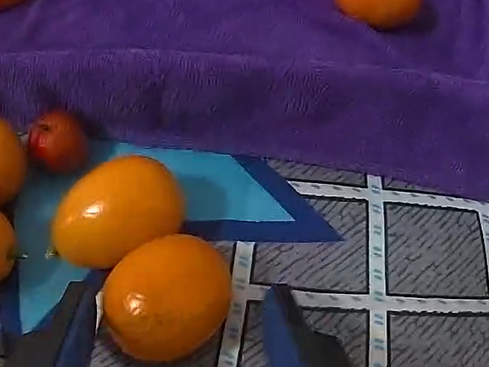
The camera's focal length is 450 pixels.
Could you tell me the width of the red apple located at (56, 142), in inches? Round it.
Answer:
1
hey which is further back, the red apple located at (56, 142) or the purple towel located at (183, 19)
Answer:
purple towel
